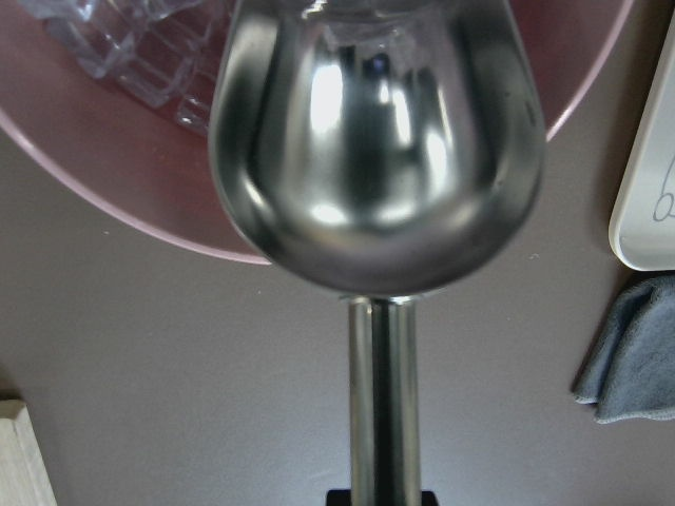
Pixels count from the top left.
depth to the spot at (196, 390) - 29.6 cm
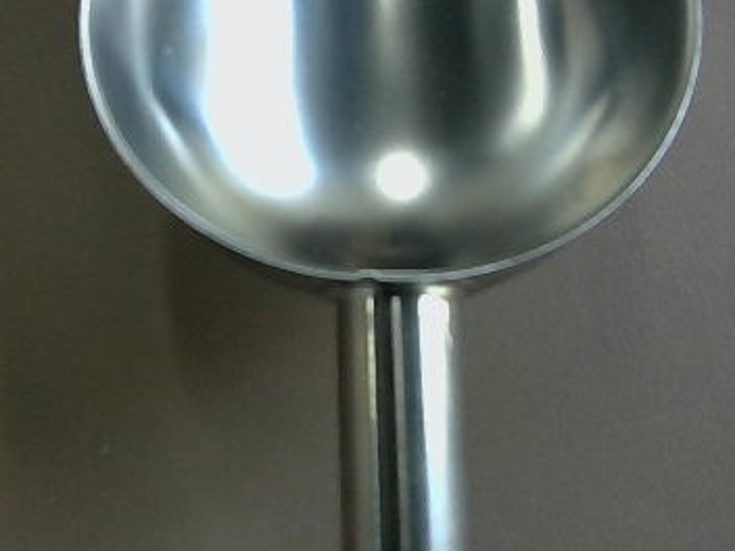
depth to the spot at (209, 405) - 19.9 cm
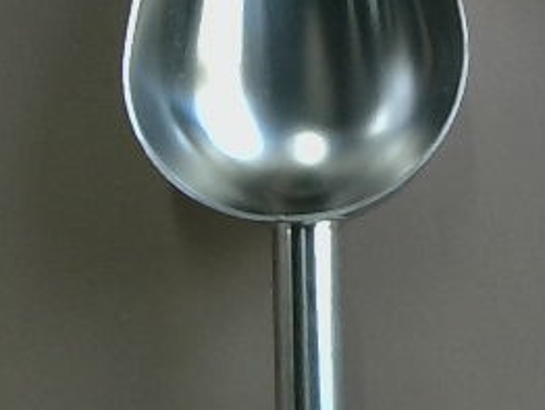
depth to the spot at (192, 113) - 28.1 cm
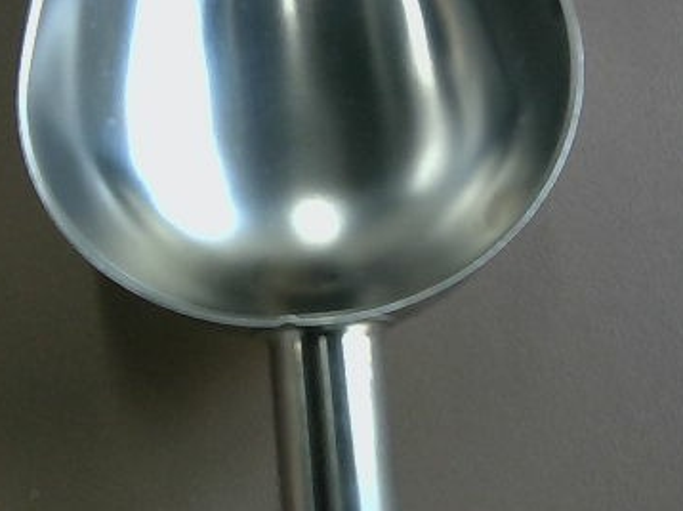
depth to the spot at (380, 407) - 18.1 cm
